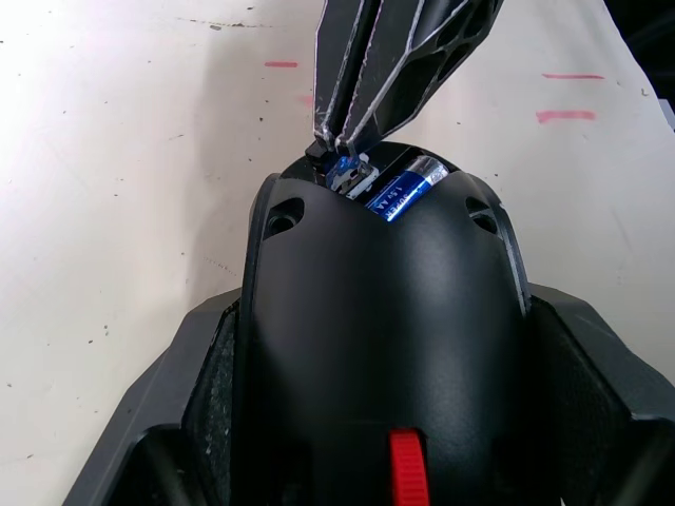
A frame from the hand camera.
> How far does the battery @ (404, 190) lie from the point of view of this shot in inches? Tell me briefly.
Roughly 3.7 inches.
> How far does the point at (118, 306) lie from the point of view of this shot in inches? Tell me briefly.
Roughly 4.1 inches.
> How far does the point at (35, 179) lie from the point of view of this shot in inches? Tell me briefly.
Roughly 4.8 inches.
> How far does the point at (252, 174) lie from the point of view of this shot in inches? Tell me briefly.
Roughly 4.9 inches.
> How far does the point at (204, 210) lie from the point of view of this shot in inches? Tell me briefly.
Roughly 4.7 inches.
